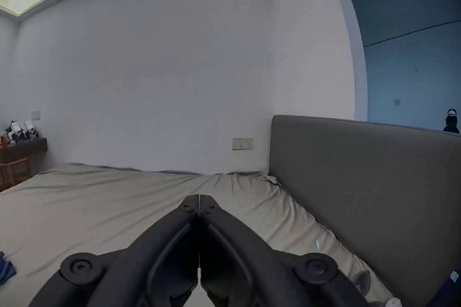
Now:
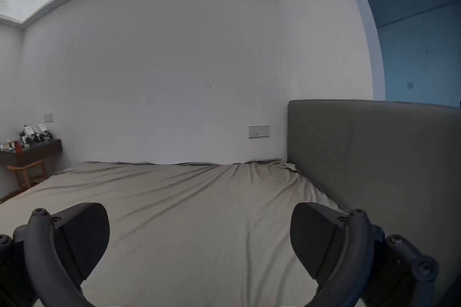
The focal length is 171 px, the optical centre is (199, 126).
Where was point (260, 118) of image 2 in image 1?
[244, 131]
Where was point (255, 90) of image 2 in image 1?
[241, 103]
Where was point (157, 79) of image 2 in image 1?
[146, 86]
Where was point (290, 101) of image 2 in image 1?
[274, 116]
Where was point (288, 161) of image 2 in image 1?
[269, 173]
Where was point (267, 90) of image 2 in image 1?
[252, 104]
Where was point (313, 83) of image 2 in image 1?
[298, 100]
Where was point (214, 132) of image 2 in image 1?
[198, 142]
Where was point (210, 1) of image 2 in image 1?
[204, 13]
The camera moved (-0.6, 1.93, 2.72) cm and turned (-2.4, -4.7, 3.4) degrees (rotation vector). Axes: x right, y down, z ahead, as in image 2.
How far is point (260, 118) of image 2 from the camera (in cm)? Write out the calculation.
In image 1: (244, 131)
Lens distortion: small
Without the rotation = (244, 131) rotated by (2.4, 4.7, -3.4) degrees = (259, 121)
Parallax in y = 121 − 118 = 3 px, too small to triangulate
Depth ≈ 132.5 cm
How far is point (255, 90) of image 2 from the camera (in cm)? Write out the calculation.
In image 1: (241, 103)
Lens distortion: small
Without the rotation = (241, 103) rotated by (2.4, 4.7, -3.4) degrees = (255, 92)
Parallax in y = 92 − 90 = 2 px, too small to triangulate
Depth ≈ 129.6 cm
